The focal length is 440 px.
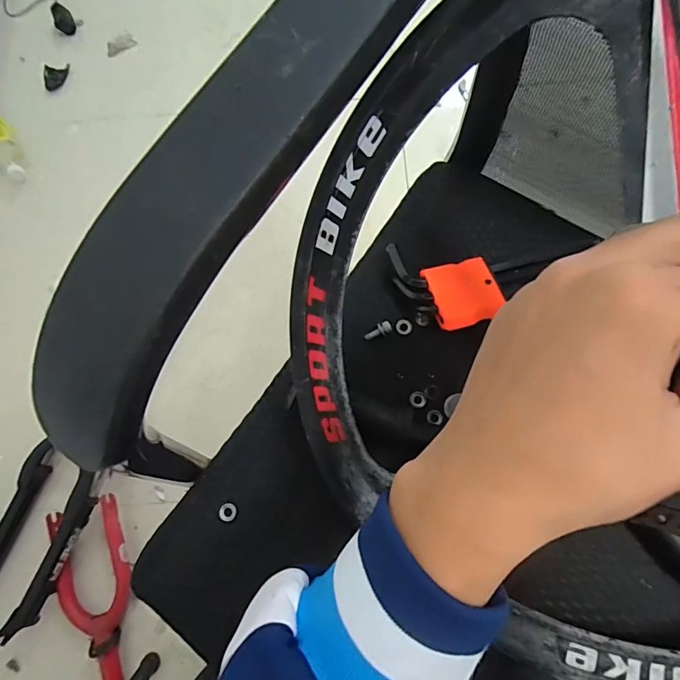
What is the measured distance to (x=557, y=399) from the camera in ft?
0.446

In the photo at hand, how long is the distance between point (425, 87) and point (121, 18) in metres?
1.154

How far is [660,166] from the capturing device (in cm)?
20.2

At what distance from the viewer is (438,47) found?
8.34 inches

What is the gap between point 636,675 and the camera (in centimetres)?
26.6

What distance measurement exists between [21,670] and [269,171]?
938mm

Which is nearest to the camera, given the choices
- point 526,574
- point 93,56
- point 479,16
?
point 479,16

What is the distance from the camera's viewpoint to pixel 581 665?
0.272m

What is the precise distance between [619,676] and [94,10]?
1444mm

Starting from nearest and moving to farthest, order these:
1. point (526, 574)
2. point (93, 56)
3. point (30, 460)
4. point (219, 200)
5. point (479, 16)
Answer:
point (219, 200) < point (479, 16) < point (526, 574) < point (30, 460) < point (93, 56)

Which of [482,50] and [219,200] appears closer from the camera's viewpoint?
[219,200]

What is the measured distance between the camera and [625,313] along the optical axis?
0.127 m

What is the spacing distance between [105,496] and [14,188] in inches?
28.03

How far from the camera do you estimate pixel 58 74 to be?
1005 mm

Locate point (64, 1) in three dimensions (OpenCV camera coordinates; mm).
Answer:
(-655, -804, 1049)

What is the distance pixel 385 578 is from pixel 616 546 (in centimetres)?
23.7

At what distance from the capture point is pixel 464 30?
210 millimetres

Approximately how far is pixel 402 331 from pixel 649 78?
206 millimetres

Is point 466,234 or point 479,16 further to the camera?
point 466,234

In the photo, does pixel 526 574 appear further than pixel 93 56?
No

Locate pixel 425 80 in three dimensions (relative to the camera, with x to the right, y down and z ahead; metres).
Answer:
(0.043, -0.131, 0.222)

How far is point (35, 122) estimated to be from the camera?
968 mm

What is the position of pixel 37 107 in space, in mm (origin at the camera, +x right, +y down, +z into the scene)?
(-664, -511, 969)
